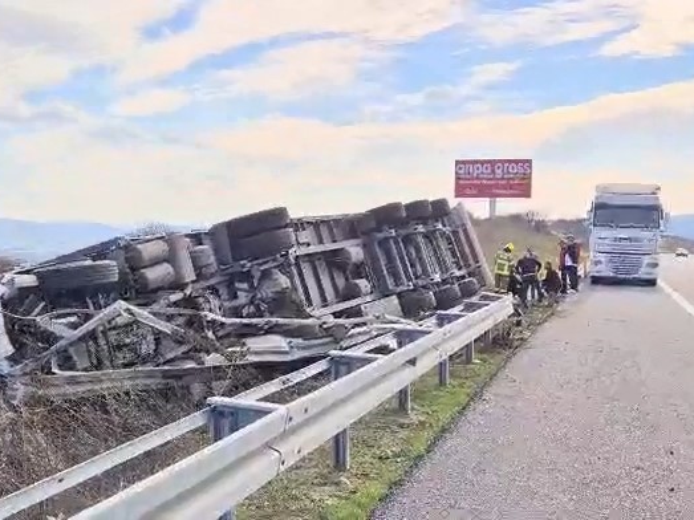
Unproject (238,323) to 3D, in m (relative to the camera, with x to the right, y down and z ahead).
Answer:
(-1.03, 0.60, 8.34)

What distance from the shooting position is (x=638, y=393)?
747 cm

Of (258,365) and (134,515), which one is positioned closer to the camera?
(134,515)

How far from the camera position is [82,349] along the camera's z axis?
728 centimetres

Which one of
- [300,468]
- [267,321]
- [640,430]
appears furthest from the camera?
[267,321]

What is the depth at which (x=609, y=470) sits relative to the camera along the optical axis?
5.04 meters

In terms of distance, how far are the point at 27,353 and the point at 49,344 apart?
0.19m

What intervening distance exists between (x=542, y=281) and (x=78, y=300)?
12.7m

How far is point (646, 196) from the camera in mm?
26693

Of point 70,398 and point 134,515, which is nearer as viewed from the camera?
point 134,515

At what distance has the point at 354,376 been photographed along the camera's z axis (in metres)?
4.98

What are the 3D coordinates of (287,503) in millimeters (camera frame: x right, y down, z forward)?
(-300, 1224, 4437)

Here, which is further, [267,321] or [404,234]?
[404,234]

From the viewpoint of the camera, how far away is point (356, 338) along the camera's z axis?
8.14 meters

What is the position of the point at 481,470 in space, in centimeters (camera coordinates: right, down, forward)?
(76, 119, 503)

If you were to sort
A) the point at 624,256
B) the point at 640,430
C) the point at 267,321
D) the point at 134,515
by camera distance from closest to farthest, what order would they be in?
1. the point at 134,515
2. the point at 640,430
3. the point at 267,321
4. the point at 624,256

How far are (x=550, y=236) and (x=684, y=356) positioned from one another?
182 ft

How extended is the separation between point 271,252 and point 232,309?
0.74 m

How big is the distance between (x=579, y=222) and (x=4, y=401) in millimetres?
75477

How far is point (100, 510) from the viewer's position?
2.63 m

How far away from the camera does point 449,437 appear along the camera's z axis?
5.82m

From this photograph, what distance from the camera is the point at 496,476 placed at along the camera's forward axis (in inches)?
193

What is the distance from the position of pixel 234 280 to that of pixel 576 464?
5149 mm
